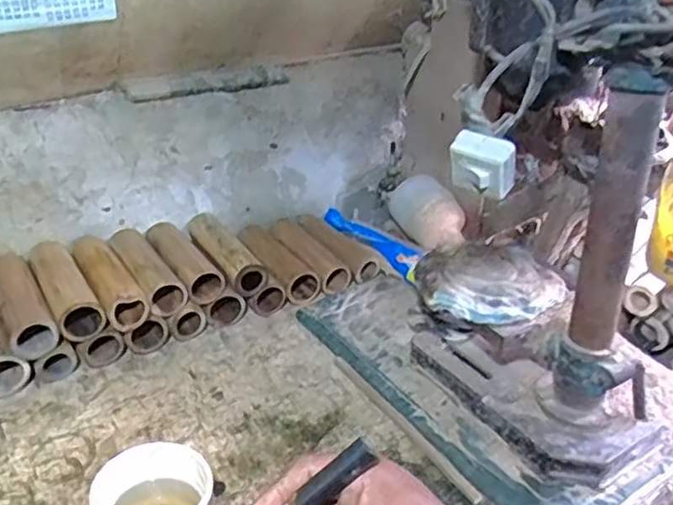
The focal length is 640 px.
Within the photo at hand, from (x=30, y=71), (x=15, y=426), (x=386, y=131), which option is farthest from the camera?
(x=386, y=131)

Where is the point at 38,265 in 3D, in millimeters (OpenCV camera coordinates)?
(-400, 18, 862)

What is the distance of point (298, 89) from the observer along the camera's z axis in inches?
40.95

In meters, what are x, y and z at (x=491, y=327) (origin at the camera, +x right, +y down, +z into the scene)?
(0.171, 0.082, 0.704)

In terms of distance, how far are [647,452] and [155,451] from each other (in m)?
0.52

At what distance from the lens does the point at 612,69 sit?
54.2cm

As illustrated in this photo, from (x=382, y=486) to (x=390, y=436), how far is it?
41.7cm

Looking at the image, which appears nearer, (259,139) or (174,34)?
(174,34)

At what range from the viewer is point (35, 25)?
77.8 centimetres

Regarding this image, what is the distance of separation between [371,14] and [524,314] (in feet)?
1.89

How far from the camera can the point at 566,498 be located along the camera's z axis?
25.95 inches

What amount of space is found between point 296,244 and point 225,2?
384 millimetres

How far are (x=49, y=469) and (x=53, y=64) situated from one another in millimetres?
509

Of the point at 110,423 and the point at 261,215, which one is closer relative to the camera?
the point at 110,423

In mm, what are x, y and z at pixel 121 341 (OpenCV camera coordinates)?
(-280, 116, 840)

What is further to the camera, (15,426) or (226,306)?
(226,306)

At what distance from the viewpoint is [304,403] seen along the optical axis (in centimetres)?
79.4

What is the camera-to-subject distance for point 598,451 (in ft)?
2.17

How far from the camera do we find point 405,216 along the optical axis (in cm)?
108.0

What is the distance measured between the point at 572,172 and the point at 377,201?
41.7 cm

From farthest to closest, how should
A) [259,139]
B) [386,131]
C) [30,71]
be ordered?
[386,131], [259,139], [30,71]

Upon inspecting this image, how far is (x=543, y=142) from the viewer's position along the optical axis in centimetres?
91.1

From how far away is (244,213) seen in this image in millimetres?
1078
